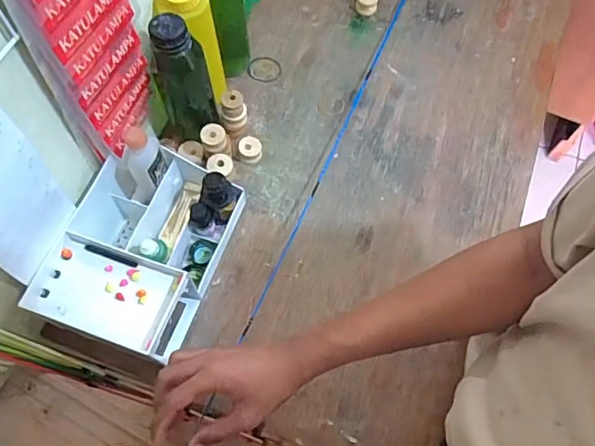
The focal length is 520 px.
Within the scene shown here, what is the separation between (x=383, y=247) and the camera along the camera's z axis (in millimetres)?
658

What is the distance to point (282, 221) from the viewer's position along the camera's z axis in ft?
2.194

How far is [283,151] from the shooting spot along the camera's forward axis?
71.2cm

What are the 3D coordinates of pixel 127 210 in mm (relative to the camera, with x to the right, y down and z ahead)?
(-213, -16, 655)

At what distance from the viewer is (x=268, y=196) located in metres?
0.685

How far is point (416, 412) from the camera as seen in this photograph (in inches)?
22.23

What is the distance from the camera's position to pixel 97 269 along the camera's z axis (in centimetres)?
54.9

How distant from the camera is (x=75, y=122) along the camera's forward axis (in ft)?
1.700

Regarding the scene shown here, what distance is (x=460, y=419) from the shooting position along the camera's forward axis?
0.410 meters

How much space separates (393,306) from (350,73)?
435 millimetres

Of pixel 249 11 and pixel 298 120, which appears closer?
pixel 298 120

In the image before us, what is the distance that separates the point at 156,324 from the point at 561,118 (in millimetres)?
1292

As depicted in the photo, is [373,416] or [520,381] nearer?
[520,381]

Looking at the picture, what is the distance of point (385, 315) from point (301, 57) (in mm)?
467

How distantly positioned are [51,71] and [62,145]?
109 mm

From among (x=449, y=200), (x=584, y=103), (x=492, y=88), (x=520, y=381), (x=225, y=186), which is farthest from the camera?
(x=584, y=103)

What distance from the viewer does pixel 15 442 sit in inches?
18.96

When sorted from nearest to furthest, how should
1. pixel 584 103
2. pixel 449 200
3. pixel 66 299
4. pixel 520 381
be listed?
pixel 520 381
pixel 66 299
pixel 449 200
pixel 584 103

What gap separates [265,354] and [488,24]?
2.134 ft

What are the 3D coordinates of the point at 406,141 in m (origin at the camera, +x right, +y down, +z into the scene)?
(0.154, -0.115, 0.721)

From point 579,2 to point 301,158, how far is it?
80.8 cm

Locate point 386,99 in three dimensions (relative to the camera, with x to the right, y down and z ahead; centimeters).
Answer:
(13.0, -18.0, 74.7)

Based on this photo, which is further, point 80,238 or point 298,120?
point 298,120
